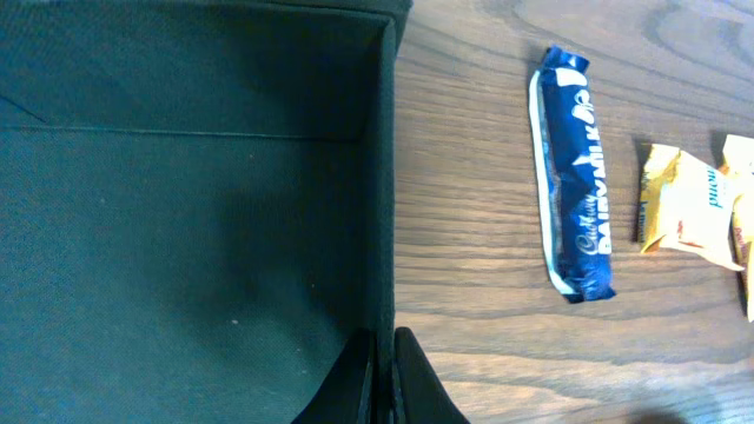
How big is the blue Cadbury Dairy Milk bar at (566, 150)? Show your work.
True size ≈ 15.5 cm
Endpoints: (555, 46), (584, 301)
Size in the image = √((584 − 555)² + (301 − 46)²) = 257 px
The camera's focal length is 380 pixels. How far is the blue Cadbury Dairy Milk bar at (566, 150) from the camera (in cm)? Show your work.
Depth = focal length × true size ÷ size in the image = 380 × 15.5 ÷ 257 = 22.9 cm
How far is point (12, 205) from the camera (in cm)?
12.9
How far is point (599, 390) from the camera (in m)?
0.223
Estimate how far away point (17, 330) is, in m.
0.128
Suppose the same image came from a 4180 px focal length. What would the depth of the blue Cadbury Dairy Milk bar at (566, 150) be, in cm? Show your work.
Depth = focal length × true size ÷ size in the image = 4180 × 15.5 ÷ 257 = 252.1 cm
